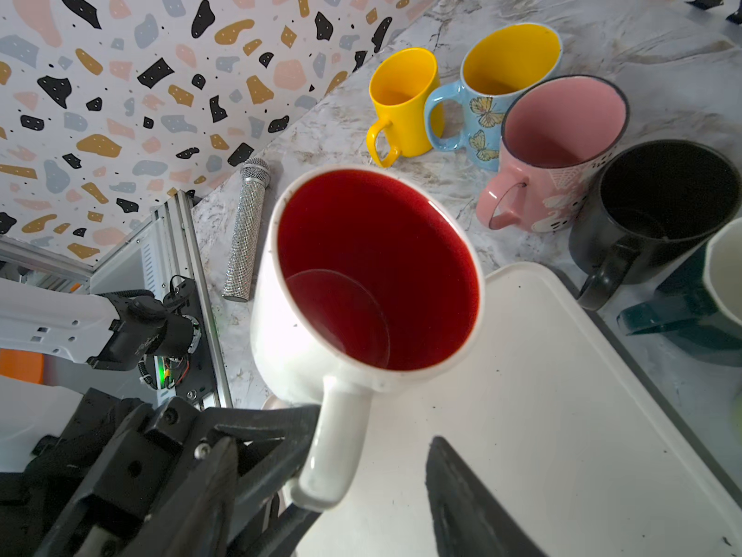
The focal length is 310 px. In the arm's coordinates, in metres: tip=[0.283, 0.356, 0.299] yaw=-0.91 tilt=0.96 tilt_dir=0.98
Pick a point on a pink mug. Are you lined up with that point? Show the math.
Pink mug: at (566, 122)
Where the gripper would land if lowered vertically: (332, 453)
Error right in the picture ≈ 0.162 m
Error up in the picture ≈ 0.249 m
Picture right, in the arm's axes = (cos(yaw), sin(yaw)) = (cos(-0.91), sin(-0.91)) = (0.614, -0.790)
Picture up, in the arm's axes = (-sin(yaw), cos(yaw)) = (0.790, 0.614)
Move = error right × picture right + error up × picture up = 0.162 × (0.614, -0.790) + 0.249 × (0.790, 0.614) = (0.296, 0.025) m
Goal = tip + move = (0.283, 0.356) + (0.296, 0.025) = (0.579, 0.381) m
Distance to move = √(0.296² + 0.025²) = 0.297 m
Lined up (within 0.02 m)? 0.297 ≥ 0.02, so no
